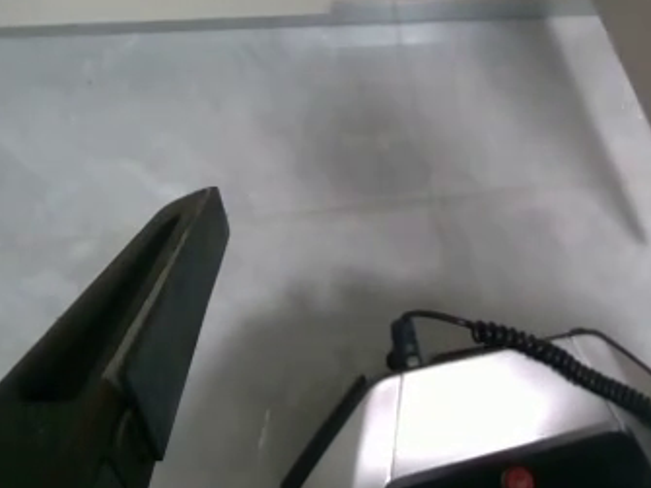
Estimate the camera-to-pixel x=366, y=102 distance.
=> 86.3cm
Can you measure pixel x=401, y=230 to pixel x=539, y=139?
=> 25.3cm
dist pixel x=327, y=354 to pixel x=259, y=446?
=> 13.0cm
